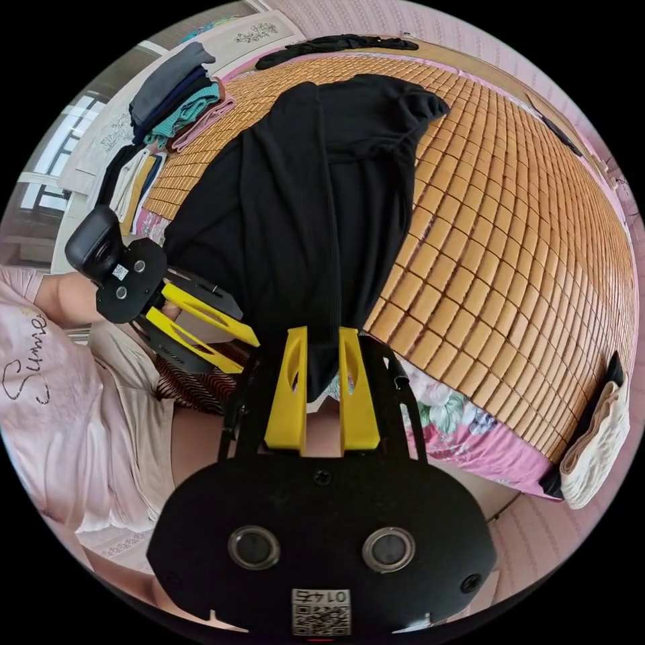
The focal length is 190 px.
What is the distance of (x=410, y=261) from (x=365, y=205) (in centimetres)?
7.7

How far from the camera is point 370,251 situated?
17.4 cm

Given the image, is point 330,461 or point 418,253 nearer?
point 330,461

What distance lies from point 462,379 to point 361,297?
0.139 meters

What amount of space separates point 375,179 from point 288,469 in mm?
254

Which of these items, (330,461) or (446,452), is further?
(446,452)

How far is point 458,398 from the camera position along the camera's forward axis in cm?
16.7

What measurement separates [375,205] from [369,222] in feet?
0.071

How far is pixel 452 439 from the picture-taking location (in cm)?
16.8

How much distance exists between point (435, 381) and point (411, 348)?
4.6 centimetres

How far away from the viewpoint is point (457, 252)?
159 mm

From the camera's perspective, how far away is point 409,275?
0.176m

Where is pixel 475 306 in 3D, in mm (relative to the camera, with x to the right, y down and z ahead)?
(160, -24, 156)

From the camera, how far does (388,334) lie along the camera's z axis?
18.4 cm

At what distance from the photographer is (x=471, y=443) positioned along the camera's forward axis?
6.26 inches

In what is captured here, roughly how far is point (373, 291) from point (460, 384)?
13.6 centimetres

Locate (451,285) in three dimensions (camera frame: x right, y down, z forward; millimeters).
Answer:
(134, -45, 164)

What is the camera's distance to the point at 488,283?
150 mm

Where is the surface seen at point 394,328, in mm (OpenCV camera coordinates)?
(75, 0, 182)

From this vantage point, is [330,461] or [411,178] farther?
[411,178]

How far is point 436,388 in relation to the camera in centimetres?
17.3
